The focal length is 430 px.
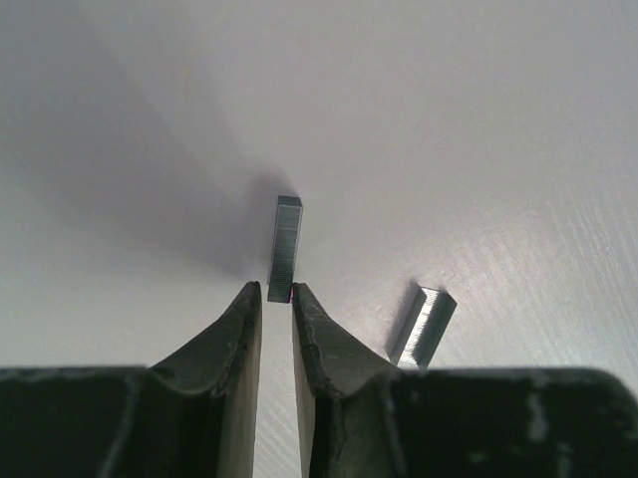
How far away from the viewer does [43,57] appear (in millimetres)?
123

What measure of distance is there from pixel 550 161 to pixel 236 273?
11.7cm

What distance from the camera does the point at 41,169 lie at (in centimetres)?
13.4

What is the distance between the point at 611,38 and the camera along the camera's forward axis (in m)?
0.144

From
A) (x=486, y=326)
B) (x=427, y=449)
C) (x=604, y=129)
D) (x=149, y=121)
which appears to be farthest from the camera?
(x=486, y=326)

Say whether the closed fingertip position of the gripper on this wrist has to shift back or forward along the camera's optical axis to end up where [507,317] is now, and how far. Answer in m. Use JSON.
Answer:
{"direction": "forward", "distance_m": 0.027}

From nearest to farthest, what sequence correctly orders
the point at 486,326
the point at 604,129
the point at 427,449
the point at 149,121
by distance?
the point at 427,449
the point at 149,121
the point at 604,129
the point at 486,326

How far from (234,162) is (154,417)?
0.114 m

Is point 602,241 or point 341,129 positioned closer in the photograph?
point 341,129

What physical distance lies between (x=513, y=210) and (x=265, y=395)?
0.390 ft

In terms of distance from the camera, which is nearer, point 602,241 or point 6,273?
point 6,273

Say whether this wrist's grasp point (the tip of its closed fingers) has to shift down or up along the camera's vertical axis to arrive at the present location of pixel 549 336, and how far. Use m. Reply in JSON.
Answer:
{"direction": "down", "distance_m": 0.021}

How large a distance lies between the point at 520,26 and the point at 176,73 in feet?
0.353

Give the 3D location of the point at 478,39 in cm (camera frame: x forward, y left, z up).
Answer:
(13.8, -4.9, 6.2)

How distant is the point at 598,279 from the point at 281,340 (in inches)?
4.92

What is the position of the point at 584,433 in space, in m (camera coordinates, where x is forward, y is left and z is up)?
(0.032, -0.019, -0.014)

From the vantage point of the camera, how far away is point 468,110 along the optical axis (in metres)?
0.145

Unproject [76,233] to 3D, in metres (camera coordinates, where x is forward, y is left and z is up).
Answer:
(0.142, 0.084, 0.002)

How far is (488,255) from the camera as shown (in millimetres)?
165

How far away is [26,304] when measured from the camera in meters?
0.148

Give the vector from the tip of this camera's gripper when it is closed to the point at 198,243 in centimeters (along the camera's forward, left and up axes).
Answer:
(0.0, 2.7, 1.7)

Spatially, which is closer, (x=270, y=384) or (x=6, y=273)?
(x=6, y=273)

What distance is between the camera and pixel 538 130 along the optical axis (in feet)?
0.496

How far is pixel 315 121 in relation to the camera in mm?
140

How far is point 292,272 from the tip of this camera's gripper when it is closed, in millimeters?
10

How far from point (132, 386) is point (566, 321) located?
0.188m

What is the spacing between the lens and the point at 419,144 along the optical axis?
0.483 feet
